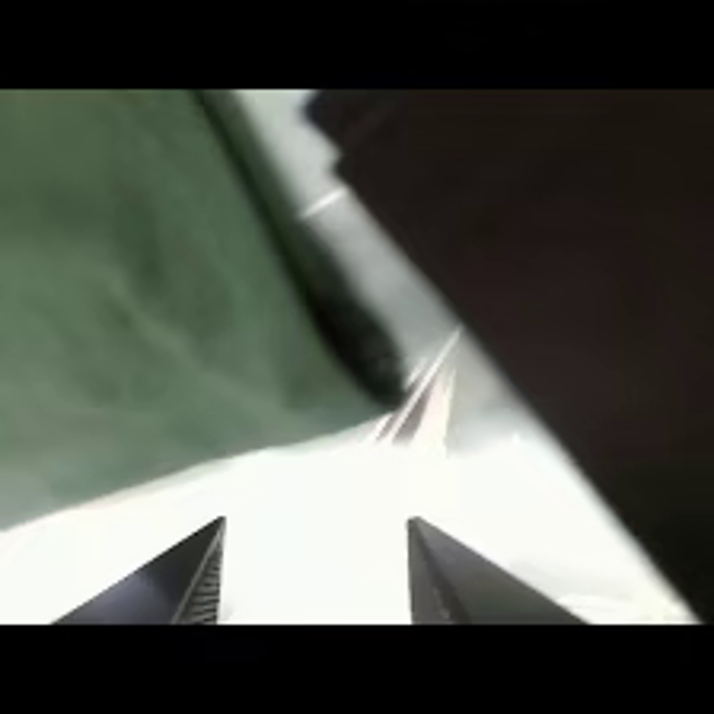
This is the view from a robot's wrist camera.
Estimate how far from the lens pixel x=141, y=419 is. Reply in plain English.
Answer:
Pixel x=141, y=419 sits 24.5cm from the camera.
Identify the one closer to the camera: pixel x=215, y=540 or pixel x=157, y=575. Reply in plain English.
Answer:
From the camera's viewpoint, the closer of pixel x=215, y=540 and pixel x=157, y=575 is pixel x=157, y=575.
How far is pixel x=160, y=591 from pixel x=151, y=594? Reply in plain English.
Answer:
The real-world distance between pixel x=160, y=591 and pixel x=151, y=594 is approximately 0.2cm.
